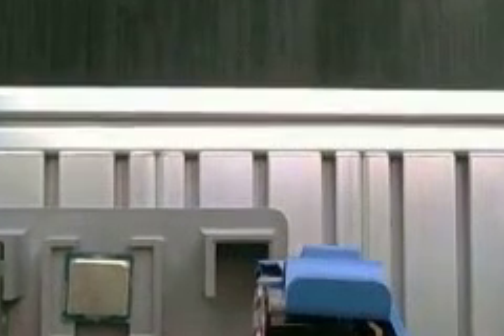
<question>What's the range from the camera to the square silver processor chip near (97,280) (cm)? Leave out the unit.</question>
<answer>44.8</answer>
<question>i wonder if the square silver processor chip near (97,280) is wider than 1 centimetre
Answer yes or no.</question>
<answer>yes</answer>
